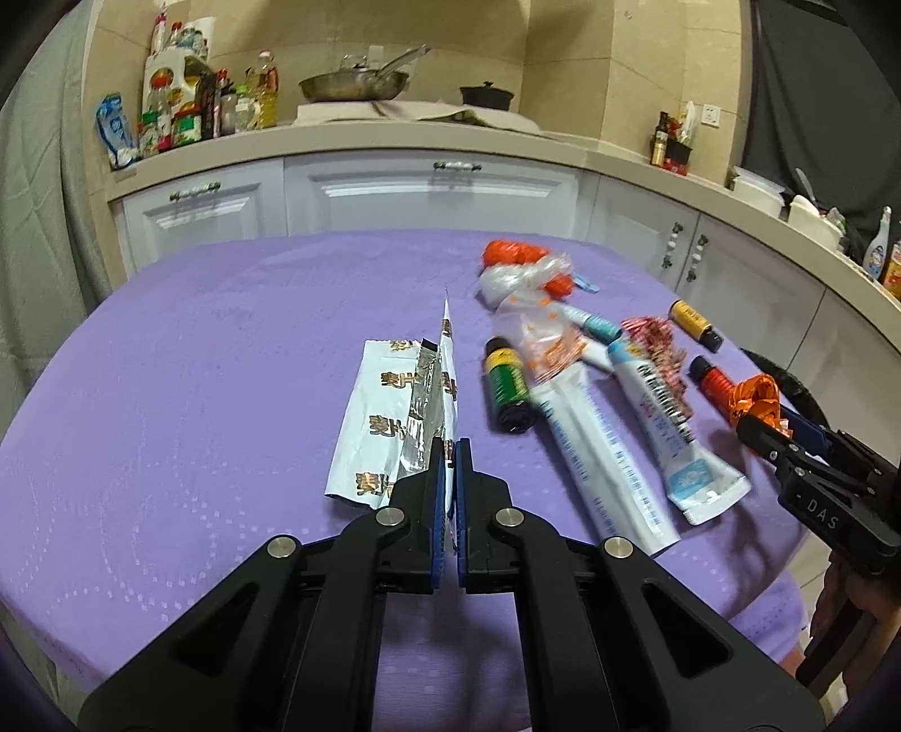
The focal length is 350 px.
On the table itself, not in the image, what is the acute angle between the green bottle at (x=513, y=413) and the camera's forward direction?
10 deg

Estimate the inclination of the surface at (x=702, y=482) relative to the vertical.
51 deg

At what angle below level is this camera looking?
38 deg

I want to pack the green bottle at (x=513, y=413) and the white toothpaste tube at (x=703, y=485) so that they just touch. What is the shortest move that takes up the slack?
61 mm

